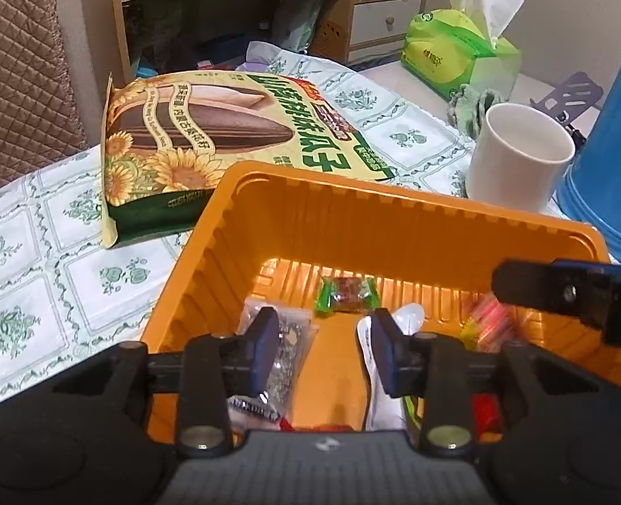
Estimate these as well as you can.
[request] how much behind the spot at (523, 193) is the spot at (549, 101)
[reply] Approximately 121 millimetres.
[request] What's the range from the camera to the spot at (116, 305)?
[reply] Approximately 271 millimetres.
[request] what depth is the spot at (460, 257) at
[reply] Approximately 282 millimetres.
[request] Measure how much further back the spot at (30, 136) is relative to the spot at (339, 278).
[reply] Approximately 493 millimetres.
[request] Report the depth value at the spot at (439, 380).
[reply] Approximately 82 millimetres.
